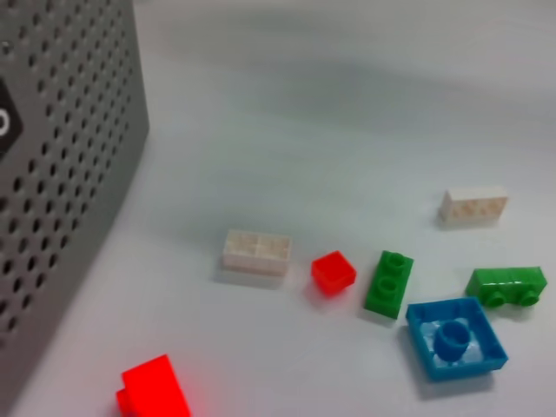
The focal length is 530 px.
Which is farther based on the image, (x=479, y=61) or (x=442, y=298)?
(x=479, y=61)

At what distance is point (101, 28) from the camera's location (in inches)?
9.22

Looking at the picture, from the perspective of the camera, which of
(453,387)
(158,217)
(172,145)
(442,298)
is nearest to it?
(453,387)

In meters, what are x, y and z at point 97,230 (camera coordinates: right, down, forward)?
(-0.083, 0.009, 0.254)

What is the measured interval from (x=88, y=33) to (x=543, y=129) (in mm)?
281

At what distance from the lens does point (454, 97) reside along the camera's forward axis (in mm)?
369

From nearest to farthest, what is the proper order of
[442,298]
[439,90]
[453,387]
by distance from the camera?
[453,387] → [442,298] → [439,90]

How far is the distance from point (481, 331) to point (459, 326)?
0.033 feet

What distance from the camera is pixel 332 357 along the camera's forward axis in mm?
228

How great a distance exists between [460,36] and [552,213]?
0.653ft

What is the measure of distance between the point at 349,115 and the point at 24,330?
236mm

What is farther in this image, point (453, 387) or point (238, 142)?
point (238, 142)

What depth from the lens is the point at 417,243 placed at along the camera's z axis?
27.5 centimetres

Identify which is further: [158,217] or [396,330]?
[158,217]

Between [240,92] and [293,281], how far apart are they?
0.166 metres

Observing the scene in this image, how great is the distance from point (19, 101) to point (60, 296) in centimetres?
8.6

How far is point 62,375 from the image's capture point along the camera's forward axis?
0.720 feet

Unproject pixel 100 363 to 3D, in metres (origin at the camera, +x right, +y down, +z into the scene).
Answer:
(-0.072, 0.064, 0.224)

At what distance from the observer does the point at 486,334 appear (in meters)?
0.226

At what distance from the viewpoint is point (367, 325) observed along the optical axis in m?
0.239

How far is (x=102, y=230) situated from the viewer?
0.857ft

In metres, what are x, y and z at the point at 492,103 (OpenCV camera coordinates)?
(0.150, -0.074, 0.365)

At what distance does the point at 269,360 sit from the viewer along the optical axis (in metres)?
0.226
